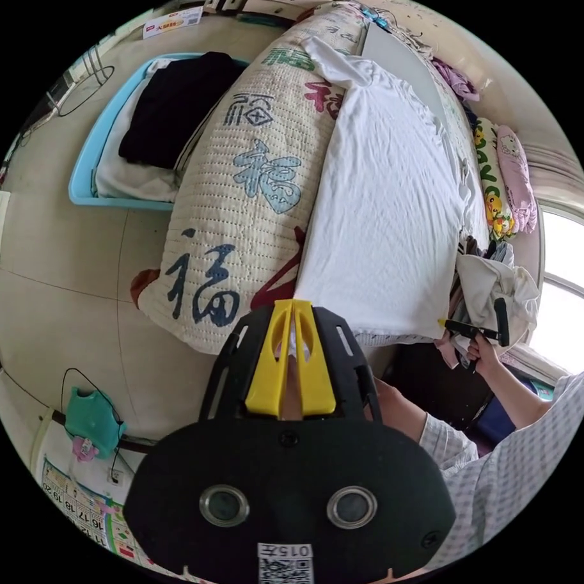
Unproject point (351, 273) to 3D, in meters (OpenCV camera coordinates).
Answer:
(0.091, -0.029, 0.264)

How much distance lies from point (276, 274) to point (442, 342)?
63.3 cm

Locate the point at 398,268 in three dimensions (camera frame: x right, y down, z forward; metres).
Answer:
(0.211, -0.047, 0.317)

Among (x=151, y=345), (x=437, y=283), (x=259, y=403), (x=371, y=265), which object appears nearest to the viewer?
(x=259, y=403)

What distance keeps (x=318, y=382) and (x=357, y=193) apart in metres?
0.262

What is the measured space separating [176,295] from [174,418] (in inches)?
39.96

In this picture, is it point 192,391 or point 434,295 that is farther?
point 192,391

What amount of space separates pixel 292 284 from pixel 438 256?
0.410 metres

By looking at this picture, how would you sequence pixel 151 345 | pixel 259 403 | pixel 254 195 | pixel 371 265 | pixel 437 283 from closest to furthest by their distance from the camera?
pixel 259 403
pixel 254 195
pixel 371 265
pixel 437 283
pixel 151 345

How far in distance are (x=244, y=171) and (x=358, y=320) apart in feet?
0.933

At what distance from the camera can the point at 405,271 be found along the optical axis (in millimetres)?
326

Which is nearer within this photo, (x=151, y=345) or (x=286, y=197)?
(x=286, y=197)

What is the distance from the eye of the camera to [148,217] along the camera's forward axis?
0.511m

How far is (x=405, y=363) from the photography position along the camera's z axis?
1.245m

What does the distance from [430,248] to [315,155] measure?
0.336 m

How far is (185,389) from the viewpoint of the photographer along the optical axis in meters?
0.732

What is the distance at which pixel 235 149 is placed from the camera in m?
0.172

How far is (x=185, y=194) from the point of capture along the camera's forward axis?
0.182 m

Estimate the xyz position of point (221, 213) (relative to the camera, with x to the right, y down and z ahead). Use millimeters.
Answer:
(-78, -87, 180)

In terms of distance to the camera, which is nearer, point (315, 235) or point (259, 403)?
point (259, 403)

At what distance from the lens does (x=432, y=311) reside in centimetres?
41.6

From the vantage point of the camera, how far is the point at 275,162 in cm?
18.7

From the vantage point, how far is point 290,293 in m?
0.225
